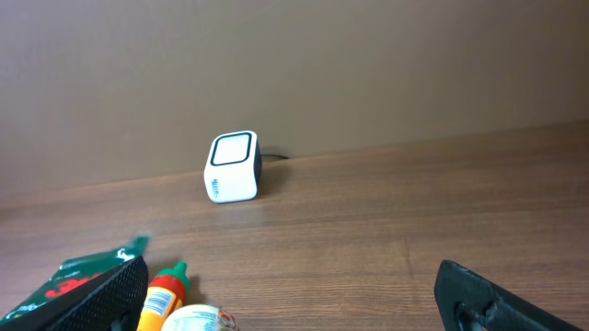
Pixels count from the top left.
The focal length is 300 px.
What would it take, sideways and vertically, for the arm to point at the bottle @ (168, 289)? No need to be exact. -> Jog 13 cm left and 17 cm down.
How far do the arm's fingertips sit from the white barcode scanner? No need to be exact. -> It's 43 cm.
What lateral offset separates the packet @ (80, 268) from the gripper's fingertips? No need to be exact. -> Probably 26 cm left.
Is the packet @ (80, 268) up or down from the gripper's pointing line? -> Move down.
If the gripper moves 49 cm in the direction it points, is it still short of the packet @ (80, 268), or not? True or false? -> False
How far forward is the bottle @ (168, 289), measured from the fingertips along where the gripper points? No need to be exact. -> Around 15 cm forward.
